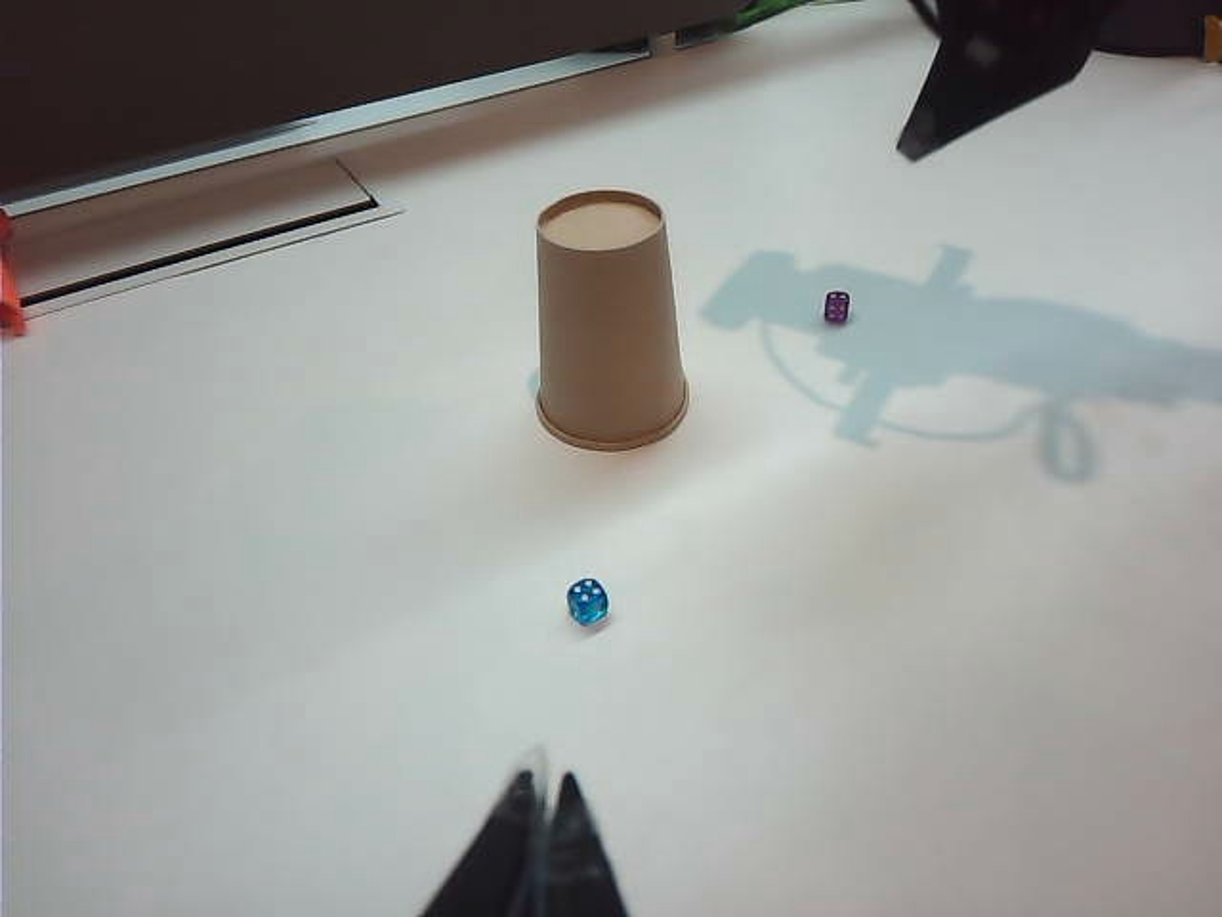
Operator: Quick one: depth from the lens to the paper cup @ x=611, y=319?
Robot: around 350 mm
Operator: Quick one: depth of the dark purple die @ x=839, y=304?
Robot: around 450 mm
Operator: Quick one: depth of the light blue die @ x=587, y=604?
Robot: around 311 mm
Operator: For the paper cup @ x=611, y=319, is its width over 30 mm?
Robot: yes
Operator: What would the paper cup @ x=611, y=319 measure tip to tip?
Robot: around 112 mm
